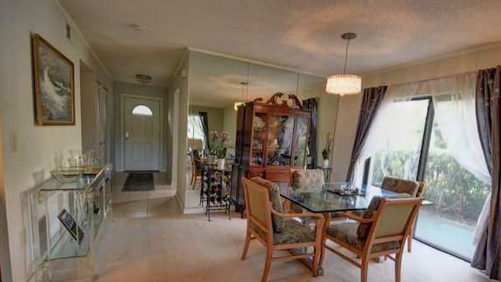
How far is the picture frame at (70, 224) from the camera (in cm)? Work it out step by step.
Edges: (60, 211), (82, 239)
Physical size ≈ 32.7 cm
Apparent size = sqrt((82 - 60)^2 + (239 - 211)^2) = 36 px
Focal length ≈ 250 px
Depth = focal length * physical size / apparent size = 250 * 32.7 / 36 = 227.1 cm
